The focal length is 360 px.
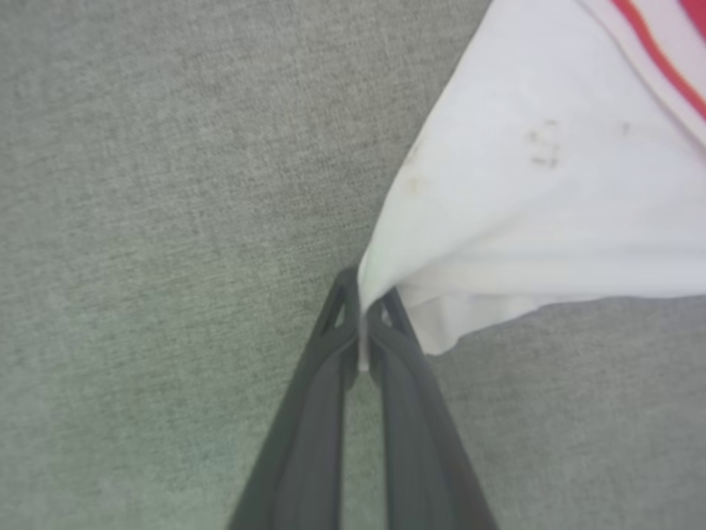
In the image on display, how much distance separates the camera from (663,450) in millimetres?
104

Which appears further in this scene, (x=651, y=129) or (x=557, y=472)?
(x=557, y=472)

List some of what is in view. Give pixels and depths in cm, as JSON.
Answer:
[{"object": "white sleeve", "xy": [569, 206], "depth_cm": 8.7}]

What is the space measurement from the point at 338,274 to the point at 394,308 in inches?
0.88

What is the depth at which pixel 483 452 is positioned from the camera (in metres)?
0.106

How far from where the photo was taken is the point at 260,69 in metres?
0.098

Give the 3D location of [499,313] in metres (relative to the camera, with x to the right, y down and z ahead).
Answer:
(0.041, 0.014, 0.099)

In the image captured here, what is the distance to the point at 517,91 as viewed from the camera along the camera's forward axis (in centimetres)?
8.6

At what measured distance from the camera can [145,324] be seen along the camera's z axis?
108 mm

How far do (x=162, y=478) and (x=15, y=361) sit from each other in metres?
0.058

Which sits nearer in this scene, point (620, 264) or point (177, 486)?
point (620, 264)

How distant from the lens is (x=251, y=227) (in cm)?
10.2

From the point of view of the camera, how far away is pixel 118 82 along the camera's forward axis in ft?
0.337

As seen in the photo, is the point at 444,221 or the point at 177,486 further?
the point at 177,486

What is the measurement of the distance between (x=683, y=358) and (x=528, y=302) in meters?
0.053

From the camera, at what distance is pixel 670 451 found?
104 mm

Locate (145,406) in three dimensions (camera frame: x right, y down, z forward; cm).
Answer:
(-6.2, 4.2, 11.1)
